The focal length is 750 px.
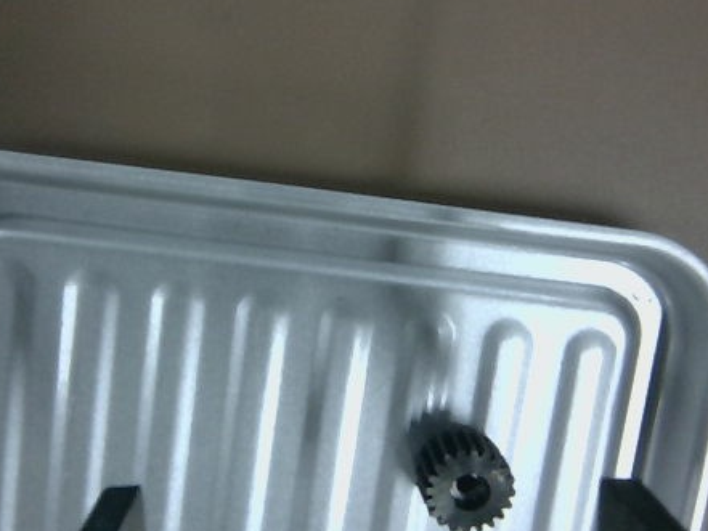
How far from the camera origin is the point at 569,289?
7.36 inches

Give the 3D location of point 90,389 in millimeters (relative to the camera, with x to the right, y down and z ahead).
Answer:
(-64, 30, 180)

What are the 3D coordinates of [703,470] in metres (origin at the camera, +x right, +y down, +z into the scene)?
(0.085, 0.050, 0.190)

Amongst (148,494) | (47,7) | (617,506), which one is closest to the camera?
(617,506)

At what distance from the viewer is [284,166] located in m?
0.18

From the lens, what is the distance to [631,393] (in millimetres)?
193

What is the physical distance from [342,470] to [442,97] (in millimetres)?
95

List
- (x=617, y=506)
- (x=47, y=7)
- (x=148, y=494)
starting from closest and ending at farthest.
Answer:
(x=617, y=506), (x=47, y=7), (x=148, y=494)

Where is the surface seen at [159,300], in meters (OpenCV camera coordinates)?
(-0.047, 0.009, 0.178)

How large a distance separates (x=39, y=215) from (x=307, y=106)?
68mm

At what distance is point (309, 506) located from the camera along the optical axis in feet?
0.62

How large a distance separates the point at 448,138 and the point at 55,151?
0.306 ft

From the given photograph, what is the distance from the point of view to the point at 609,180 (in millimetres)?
185

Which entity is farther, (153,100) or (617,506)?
(153,100)

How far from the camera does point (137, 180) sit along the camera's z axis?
0.16 m

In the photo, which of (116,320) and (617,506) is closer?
(617,506)

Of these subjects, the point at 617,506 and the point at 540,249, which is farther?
the point at 540,249

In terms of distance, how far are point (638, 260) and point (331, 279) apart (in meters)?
0.07

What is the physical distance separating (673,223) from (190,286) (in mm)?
119

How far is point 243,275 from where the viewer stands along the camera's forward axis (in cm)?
17.9

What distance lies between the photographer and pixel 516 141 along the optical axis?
0.18 metres

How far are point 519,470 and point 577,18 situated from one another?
0.368 ft

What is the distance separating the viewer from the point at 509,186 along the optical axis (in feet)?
0.60
